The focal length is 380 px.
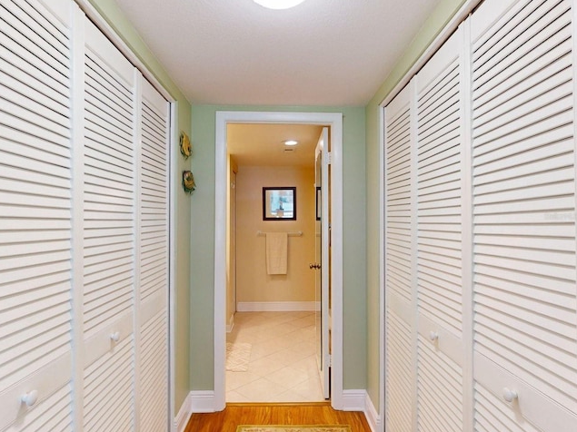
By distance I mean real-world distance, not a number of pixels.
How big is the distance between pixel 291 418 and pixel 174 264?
1.36 m

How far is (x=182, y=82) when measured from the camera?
2.26 metres

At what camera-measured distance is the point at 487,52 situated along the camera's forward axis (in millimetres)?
1165

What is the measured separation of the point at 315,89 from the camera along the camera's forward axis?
2360 mm

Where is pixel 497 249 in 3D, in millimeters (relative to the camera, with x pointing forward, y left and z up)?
(1109, -611, -97)

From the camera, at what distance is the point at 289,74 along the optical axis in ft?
6.97

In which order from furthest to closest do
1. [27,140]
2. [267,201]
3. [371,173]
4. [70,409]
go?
[267,201] → [371,173] → [70,409] → [27,140]

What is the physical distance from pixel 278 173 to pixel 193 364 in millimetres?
3450

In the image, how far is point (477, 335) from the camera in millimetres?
1222

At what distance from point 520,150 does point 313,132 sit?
105 inches

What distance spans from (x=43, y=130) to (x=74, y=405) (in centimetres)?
85

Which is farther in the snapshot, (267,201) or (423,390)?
(267,201)

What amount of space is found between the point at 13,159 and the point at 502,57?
4.36 feet

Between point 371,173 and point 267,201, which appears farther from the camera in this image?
point 267,201

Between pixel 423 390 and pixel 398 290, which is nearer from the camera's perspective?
pixel 423 390

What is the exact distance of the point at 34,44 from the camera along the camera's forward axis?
101 cm

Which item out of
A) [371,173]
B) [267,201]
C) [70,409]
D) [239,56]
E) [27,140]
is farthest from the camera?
[267,201]

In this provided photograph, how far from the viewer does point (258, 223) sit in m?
5.69

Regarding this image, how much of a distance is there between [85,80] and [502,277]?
4.78 ft

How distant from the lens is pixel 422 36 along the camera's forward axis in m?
1.62

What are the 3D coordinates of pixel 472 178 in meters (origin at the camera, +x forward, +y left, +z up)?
(1.25, -0.60, 0.12)

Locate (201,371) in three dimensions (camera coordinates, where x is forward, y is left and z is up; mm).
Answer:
(2724, 627, -1120)

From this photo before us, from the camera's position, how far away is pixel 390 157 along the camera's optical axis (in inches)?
88.1
